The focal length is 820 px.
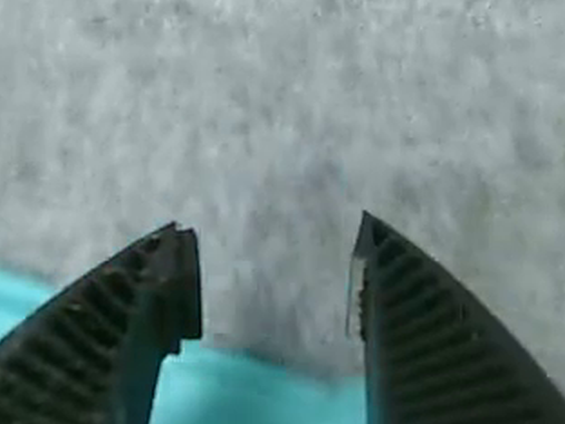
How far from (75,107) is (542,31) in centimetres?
8.4

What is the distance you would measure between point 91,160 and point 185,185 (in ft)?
0.056

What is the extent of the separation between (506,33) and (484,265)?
1.62 inches

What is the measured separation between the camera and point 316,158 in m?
0.145

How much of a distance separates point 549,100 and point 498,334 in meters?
0.057

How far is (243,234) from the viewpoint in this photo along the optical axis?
0.145m

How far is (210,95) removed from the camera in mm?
143

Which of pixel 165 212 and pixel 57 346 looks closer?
pixel 57 346

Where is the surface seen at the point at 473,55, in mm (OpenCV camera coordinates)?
(34, -28, 146)

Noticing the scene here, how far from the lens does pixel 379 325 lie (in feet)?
0.359

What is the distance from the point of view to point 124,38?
0.141 metres

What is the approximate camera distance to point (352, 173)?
0.146 metres

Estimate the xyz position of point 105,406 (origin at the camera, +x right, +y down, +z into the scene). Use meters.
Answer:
(-0.020, 0.022, 0.095)

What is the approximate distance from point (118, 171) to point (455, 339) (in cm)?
6.6

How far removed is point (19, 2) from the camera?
139 mm

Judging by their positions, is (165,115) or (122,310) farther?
(165,115)

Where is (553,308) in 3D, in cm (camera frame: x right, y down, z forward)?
(4.7, 1.7, 15.0)

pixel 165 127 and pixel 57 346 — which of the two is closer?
pixel 57 346

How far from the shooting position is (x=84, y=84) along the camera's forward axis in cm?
14.1

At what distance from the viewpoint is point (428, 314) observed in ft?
0.366
